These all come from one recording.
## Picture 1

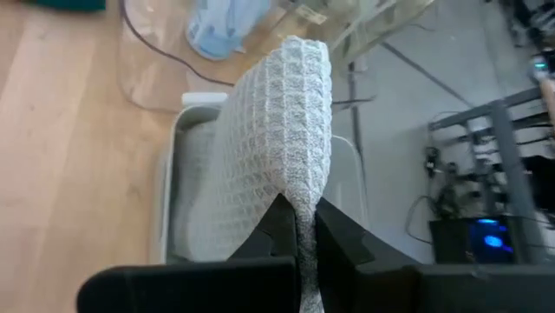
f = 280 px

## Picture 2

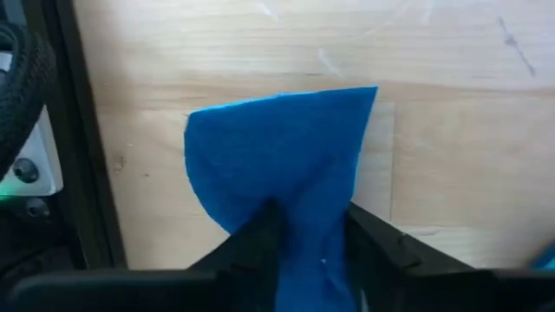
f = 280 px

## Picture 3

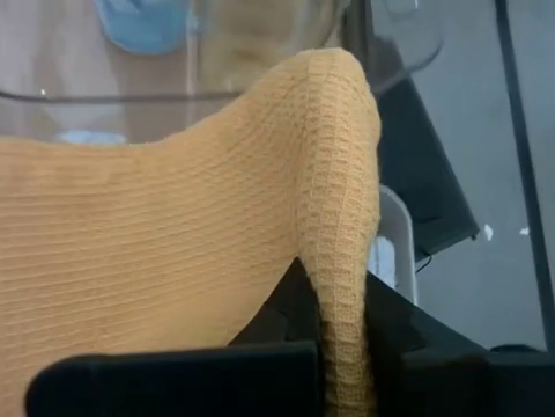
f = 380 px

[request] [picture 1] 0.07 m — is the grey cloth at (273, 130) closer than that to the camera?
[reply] No
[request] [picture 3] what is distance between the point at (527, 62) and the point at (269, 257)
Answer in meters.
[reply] roughly 1.87 m
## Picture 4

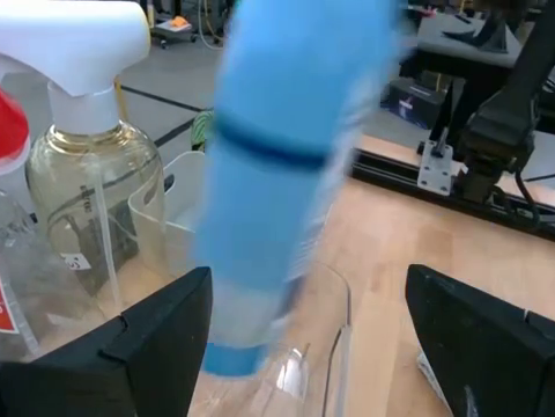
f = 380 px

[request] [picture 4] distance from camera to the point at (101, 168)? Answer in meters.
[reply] Maybe 0.20 m.
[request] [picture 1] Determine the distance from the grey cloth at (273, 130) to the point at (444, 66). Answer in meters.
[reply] About 3.56 m apart.
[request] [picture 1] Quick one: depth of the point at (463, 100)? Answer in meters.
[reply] Looks like 3.00 m.
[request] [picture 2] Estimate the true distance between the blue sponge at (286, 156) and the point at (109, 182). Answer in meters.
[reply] My estimate is 0.09 m.
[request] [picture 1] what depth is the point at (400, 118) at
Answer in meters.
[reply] Approximately 2.18 m.
